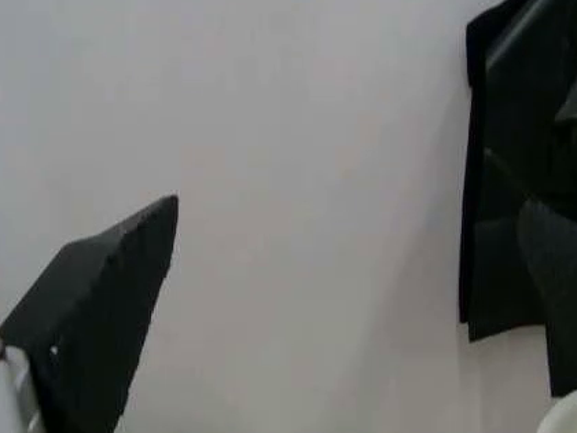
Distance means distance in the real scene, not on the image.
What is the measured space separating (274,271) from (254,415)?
0.17 m

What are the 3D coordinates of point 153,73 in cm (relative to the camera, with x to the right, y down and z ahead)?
(-15.1, -12.1, 51.1)

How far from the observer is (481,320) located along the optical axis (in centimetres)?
52.4

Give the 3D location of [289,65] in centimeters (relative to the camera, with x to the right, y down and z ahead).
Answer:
(0.3, -12.7, 49.9)

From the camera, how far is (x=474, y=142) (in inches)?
18.83

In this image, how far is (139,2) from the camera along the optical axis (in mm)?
493

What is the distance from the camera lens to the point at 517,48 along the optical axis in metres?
0.44

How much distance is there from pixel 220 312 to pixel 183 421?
0.462ft

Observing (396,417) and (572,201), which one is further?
(396,417)

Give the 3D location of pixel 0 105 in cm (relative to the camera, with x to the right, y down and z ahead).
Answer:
(-33.2, -9.7, 53.1)

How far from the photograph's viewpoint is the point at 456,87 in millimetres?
493

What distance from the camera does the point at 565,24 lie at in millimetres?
442

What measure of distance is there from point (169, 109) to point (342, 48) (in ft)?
0.67

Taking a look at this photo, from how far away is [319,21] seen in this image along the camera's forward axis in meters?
0.49

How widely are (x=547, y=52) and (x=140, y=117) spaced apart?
0.45 meters

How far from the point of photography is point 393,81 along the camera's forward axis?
496 millimetres

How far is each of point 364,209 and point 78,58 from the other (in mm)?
352

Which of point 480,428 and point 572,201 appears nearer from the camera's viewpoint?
point 572,201

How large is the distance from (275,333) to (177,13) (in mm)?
313

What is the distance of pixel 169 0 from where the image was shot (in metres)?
0.49
